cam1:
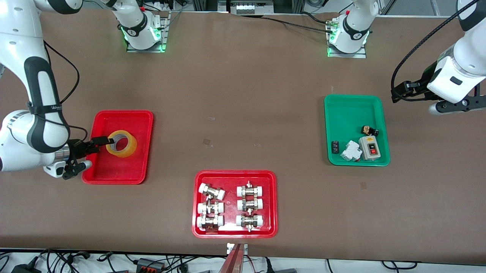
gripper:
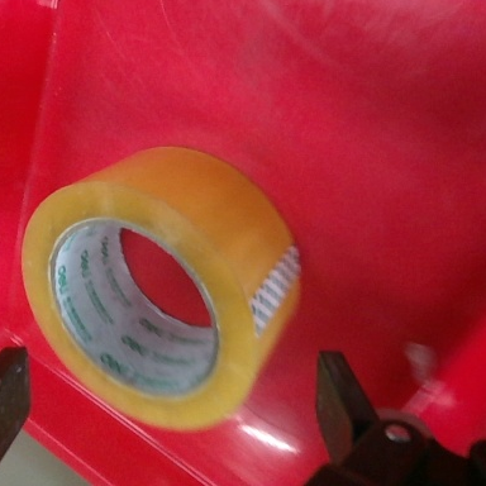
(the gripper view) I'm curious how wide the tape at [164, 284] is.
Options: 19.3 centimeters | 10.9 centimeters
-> 10.9 centimeters
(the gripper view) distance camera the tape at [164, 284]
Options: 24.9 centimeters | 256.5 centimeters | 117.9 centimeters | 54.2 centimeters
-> 24.9 centimeters
